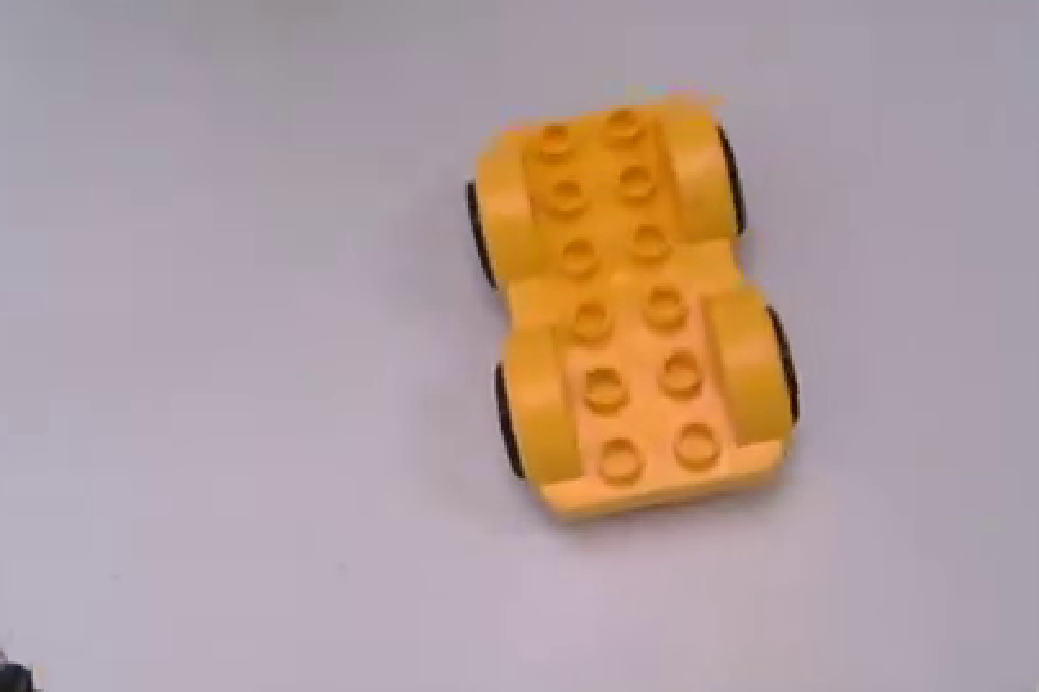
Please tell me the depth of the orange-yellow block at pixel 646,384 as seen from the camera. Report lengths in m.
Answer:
That's 0.211m.
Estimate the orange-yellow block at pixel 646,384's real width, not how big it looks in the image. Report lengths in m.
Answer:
My estimate is 0.052m.
